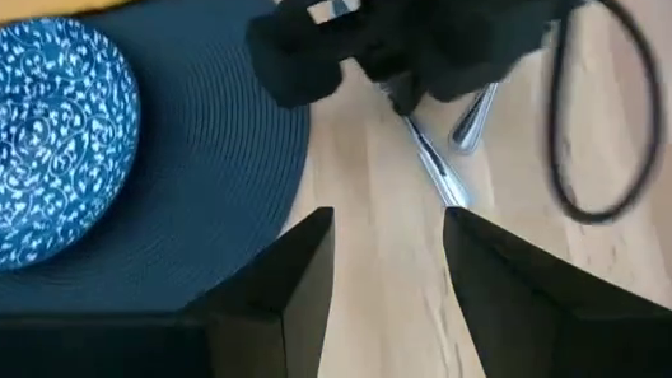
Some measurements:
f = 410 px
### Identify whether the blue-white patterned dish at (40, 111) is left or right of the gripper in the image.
left

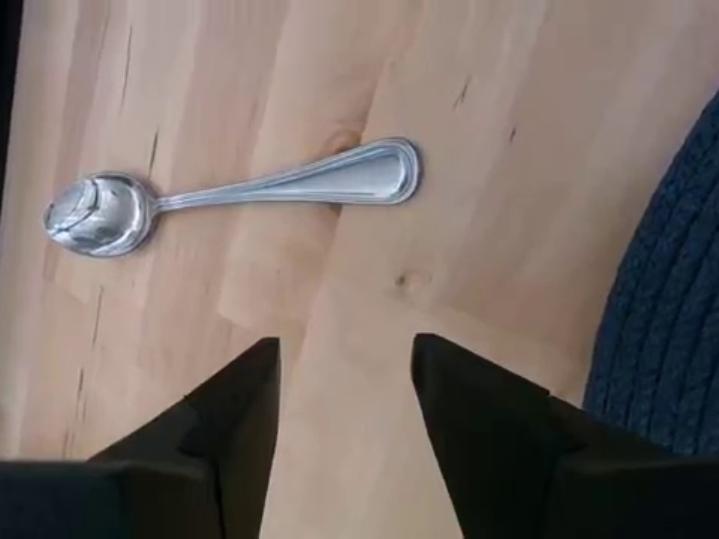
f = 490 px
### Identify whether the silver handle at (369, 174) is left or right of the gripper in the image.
right

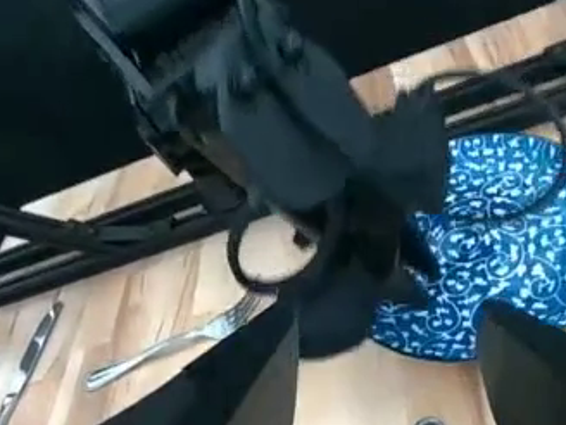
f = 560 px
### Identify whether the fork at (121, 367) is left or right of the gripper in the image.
left

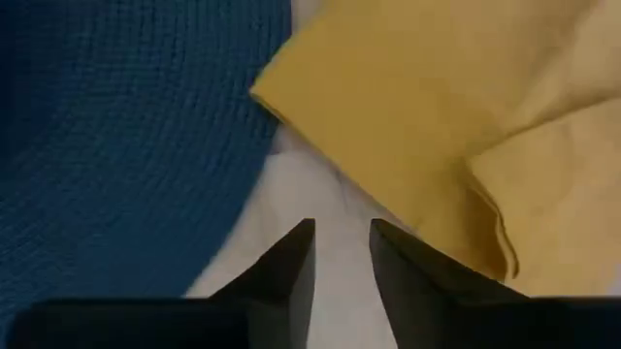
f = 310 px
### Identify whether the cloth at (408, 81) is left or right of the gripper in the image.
right

